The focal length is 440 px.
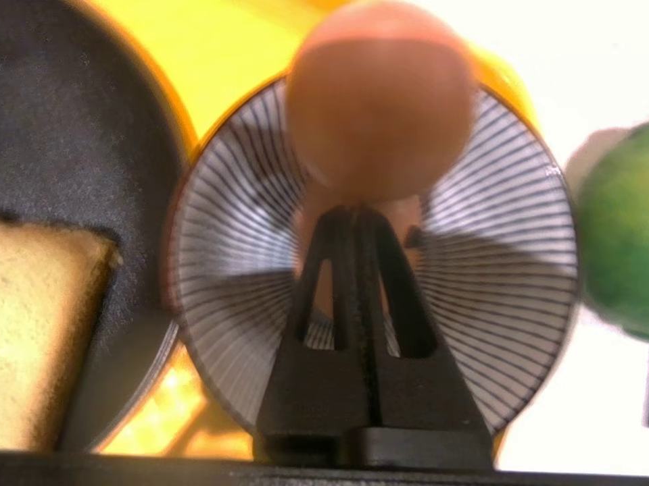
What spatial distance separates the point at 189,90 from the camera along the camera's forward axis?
0.151 m

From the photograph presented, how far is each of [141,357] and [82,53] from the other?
104mm

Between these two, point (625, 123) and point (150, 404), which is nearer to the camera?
point (150, 404)

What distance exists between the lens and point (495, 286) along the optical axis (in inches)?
5.36

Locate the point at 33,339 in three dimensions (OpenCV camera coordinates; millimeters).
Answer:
(-87, 29, 125)

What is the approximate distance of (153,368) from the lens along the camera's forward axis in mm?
140

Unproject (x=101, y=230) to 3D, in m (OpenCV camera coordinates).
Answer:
(-0.073, -0.004, 0.138)

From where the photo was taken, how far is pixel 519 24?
0.194 metres

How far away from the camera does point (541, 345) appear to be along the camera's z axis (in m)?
0.126

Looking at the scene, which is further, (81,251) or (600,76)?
(600,76)

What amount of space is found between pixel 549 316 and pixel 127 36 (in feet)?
0.519

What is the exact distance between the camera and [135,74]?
141 millimetres

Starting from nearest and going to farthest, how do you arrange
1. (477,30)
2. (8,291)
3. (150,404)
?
(8,291)
(150,404)
(477,30)

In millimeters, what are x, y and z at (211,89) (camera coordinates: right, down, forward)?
(-41, -56, 155)

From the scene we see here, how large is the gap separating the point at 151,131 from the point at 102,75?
25mm

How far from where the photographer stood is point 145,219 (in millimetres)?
143

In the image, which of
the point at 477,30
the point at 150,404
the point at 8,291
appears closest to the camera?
the point at 8,291

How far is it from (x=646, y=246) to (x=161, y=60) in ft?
0.594

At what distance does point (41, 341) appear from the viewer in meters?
0.125

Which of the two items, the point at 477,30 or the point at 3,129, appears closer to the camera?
the point at 3,129

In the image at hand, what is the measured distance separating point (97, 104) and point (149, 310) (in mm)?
72

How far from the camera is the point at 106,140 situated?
0.473 ft

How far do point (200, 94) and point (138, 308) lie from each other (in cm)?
7.7
